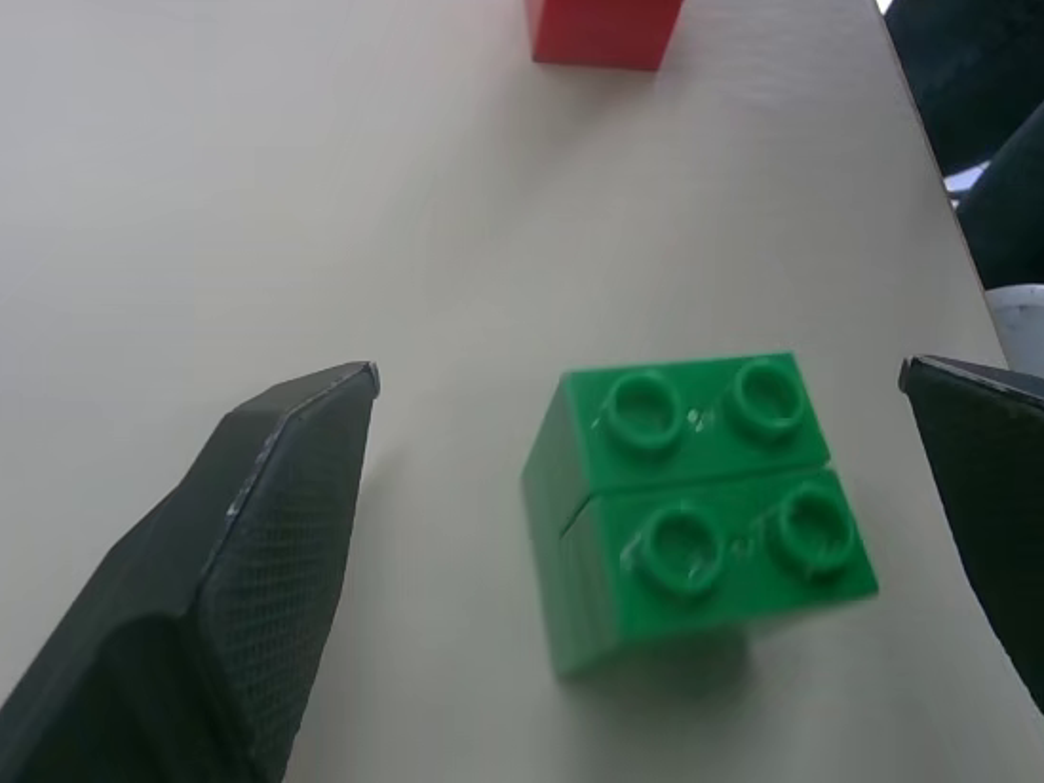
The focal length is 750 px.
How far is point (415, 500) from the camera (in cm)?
10.9
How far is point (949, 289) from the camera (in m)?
0.162
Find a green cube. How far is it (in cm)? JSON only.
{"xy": [687, 508], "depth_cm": 8.5}
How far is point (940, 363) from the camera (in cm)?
9.5
